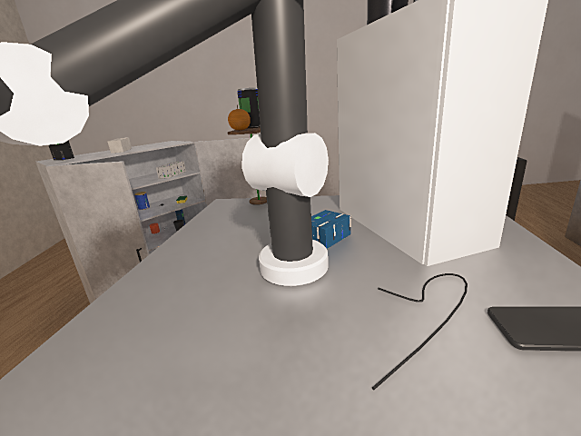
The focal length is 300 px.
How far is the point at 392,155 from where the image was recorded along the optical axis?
565 mm

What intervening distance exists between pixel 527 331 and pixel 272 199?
380 millimetres

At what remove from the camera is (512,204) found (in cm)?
179.7

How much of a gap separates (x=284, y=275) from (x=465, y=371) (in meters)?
0.272

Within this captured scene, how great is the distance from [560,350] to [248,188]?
187.7 centimetres

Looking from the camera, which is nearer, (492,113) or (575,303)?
(575,303)

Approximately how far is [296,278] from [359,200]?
307mm

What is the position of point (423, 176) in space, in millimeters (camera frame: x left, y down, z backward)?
(-221, -69, -496)

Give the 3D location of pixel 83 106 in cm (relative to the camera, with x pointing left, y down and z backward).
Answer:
(23.4, -12.6, -33.7)

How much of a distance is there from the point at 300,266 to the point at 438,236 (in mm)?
244

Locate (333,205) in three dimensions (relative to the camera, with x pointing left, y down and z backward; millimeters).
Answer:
(-126, -36, -869)

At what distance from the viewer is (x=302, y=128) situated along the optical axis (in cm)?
45.0

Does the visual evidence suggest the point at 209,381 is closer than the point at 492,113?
Yes

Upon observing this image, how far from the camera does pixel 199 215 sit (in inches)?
34.54

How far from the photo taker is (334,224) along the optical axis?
622 mm

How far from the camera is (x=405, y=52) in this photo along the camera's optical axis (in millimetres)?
485

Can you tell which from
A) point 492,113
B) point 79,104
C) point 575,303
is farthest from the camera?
point 492,113

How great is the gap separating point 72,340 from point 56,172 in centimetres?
137.8

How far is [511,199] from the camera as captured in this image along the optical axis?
178.6 cm

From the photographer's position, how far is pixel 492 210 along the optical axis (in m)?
0.535

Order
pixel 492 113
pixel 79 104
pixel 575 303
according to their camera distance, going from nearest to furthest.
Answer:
pixel 79 104
pixel 575 303
pixel 492 113

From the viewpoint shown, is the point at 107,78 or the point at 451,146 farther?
the point at 451,146

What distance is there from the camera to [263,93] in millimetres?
429
